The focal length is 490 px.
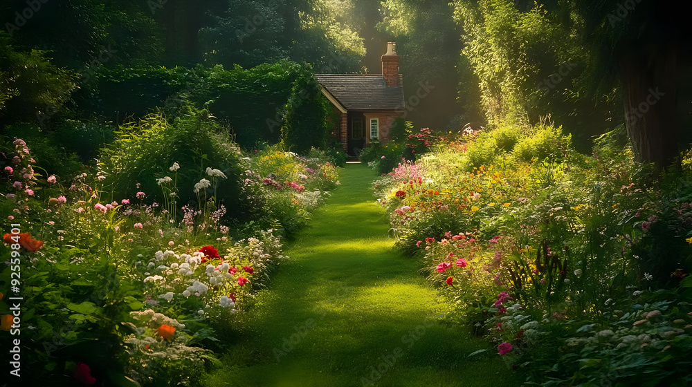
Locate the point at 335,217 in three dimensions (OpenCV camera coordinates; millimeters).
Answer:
(-231, 550, 11398)

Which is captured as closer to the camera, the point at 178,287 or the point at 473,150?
the point at 178,287

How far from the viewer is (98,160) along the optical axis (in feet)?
30.4

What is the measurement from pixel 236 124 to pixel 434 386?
1835cm

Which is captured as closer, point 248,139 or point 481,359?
point 481,359

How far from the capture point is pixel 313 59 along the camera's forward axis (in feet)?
127

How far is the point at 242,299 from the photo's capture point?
5703 mm

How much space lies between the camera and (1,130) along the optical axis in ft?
36.1

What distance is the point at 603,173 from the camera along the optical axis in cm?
823

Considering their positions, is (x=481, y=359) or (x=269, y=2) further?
(x=269, y=2)

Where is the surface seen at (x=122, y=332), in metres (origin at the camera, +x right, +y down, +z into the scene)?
(-1.43, 0.89, 3.16)

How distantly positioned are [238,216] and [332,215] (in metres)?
3.13

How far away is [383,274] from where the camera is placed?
712 centimetres

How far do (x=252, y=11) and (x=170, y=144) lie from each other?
2775 cm

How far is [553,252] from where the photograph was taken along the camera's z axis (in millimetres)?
4941

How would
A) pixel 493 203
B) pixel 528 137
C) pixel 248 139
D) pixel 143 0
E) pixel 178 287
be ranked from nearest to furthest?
1. pixel 178 287
2. pixel 493 203
3. pixel 528 137
4. pixel 248 139
5. pixel 143 0

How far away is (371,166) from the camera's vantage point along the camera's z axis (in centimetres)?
2414

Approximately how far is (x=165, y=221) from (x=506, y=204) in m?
4.91

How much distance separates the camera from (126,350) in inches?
125

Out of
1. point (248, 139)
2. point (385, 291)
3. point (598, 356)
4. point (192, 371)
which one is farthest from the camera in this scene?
point (248, 139)

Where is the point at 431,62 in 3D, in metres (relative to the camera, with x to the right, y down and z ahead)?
(7.10, -10.89, 41.06)

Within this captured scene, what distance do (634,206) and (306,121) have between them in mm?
17466

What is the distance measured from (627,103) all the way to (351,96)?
25573 millimetres
